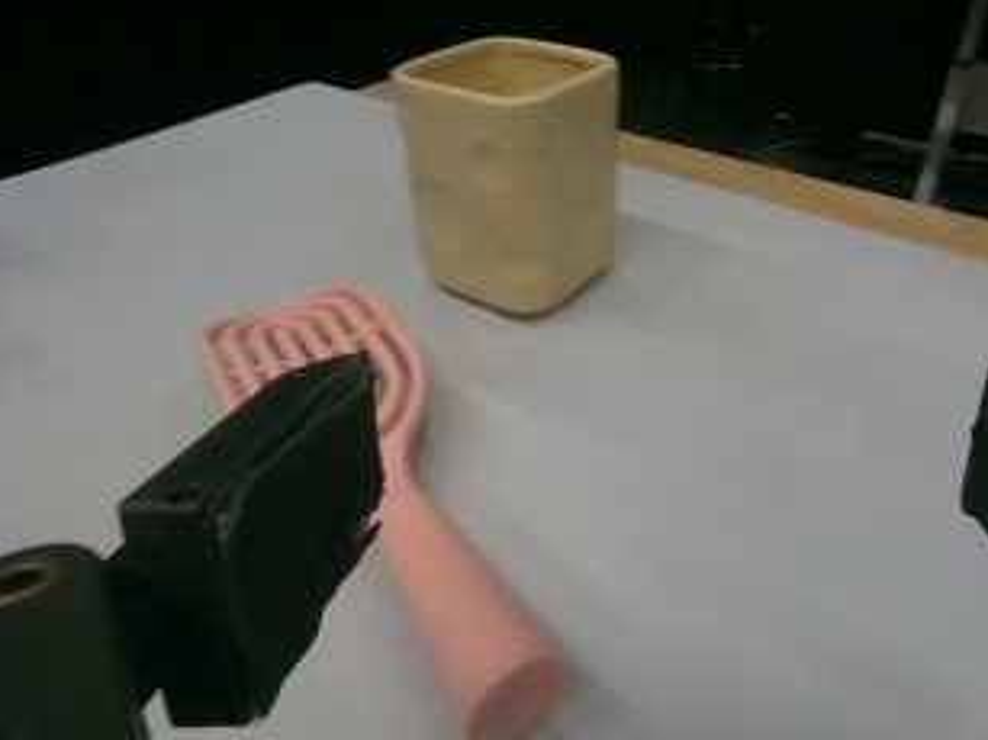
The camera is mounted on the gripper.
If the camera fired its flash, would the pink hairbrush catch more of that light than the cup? yes
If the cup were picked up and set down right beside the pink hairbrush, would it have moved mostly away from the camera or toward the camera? toward the camera
